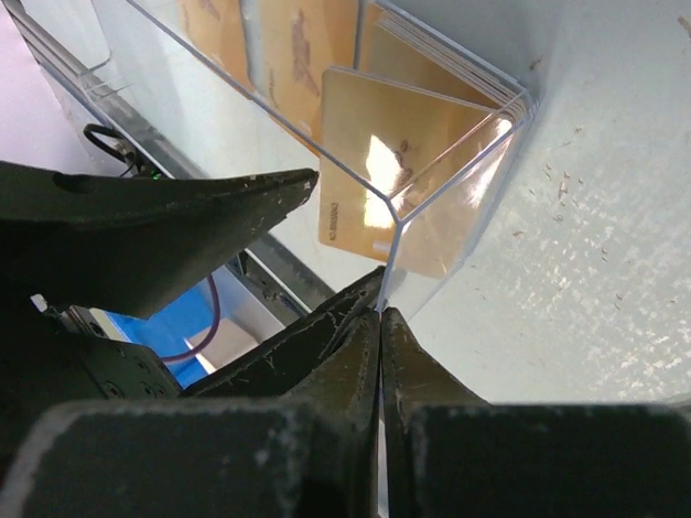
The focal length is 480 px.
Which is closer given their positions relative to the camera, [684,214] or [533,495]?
[533,495]

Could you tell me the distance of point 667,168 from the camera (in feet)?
0.372

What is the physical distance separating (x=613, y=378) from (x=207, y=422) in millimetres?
183

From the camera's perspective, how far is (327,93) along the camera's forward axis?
0.158m

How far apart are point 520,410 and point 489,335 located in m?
0.198

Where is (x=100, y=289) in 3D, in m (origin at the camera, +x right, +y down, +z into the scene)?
(-0.065, 0.008, 0.131)

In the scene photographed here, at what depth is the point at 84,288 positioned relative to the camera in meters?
0.126

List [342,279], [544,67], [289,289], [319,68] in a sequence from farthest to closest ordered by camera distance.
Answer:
[289,289]
[342,279]
[319,68]
[544,67]

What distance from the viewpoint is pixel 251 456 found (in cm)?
3.3

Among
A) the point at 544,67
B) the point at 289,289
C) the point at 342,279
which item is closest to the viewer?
the point at 544,67

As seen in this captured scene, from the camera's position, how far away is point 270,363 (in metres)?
0.111

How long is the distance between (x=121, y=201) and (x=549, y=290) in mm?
143

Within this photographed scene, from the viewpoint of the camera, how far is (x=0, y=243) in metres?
0.096

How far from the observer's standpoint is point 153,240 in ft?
0.420

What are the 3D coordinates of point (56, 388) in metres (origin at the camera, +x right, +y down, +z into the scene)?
(-0.060, 0.027, 0.103)

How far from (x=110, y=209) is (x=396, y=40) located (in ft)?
0.328

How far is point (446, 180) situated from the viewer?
0.148 metres

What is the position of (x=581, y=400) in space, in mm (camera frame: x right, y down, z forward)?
(102, 61, 197)

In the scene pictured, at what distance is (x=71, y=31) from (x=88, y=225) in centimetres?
41.3

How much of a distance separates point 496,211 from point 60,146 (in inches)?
28.35

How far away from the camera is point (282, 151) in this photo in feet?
0.866

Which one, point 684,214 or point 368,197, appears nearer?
point 684,214
